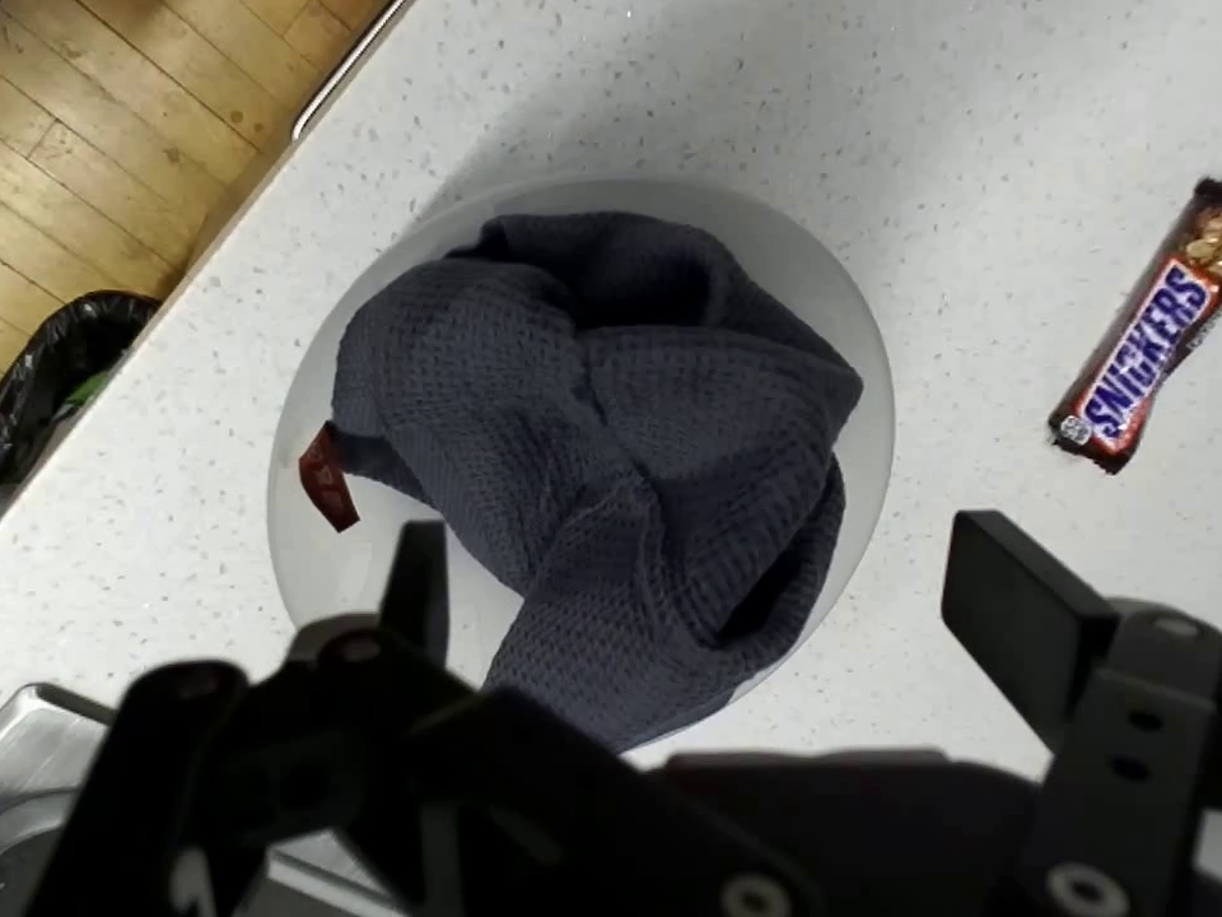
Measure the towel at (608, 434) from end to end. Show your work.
True size ≈ 16.1 cm
Opposite edges: (478, 234), (763, 672)
Size in the image = √((763 − 478)² + (672 − 234)²) = 523 px
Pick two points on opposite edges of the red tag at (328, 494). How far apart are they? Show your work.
True size ≈ 2.9 cm
Opposite edges: (311, 443), (340, 531)
Size in the image = √((340 − 311)² + (531 − 443)²) = 93 px
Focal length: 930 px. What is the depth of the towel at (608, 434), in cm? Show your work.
Distance = focal length × true size / size in the image = 930 × 16.1 / 523 = 28.6 cm
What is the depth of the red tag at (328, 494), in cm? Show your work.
Distance = focal length × true size / size in the image = 930 × 2.9 / 93 = 29.0 cm
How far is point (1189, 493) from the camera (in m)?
0.471
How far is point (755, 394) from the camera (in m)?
0.246
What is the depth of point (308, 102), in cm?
107.9
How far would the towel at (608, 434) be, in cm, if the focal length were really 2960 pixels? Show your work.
Distance = focal length × true size / size in the image = 2960 × 16.1 / 523 = 91.1 cm
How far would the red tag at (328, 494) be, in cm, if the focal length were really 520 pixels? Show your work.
Distance = focal length × true size / size in the image = 520 × 2.9 / 93 = 16.2 cm
